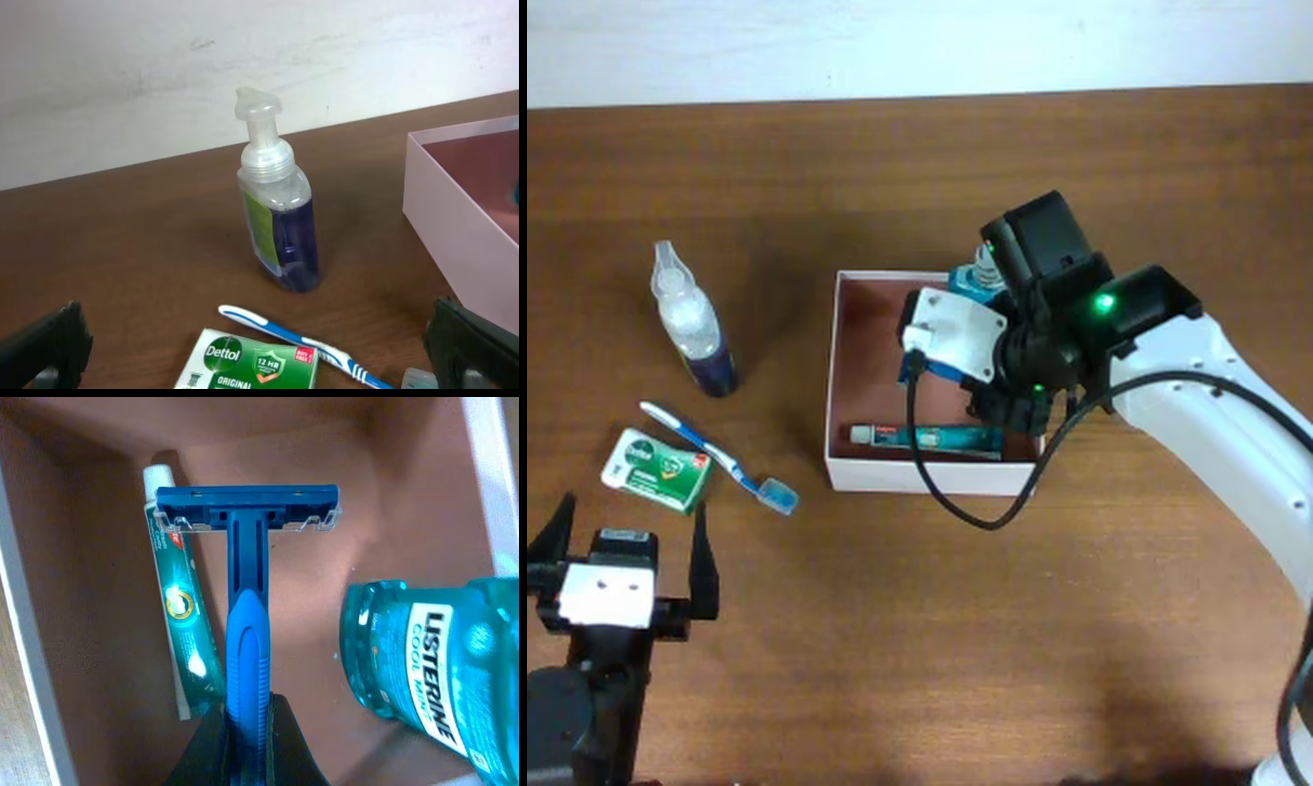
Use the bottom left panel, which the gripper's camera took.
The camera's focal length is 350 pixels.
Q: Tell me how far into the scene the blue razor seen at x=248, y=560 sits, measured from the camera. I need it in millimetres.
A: Roughly 85 millimetres.
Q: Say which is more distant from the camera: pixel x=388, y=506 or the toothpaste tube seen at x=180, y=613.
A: Pixel x=388, y=506.
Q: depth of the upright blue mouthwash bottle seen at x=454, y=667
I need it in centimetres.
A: Roughly 14 centimetres.
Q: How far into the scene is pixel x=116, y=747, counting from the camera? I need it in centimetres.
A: Roughly 20 centimetres.
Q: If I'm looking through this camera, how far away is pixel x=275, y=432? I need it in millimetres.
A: Roughly 221 millimetres.
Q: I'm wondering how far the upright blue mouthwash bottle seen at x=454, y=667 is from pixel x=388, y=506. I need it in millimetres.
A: Roughly 126 millimetres.
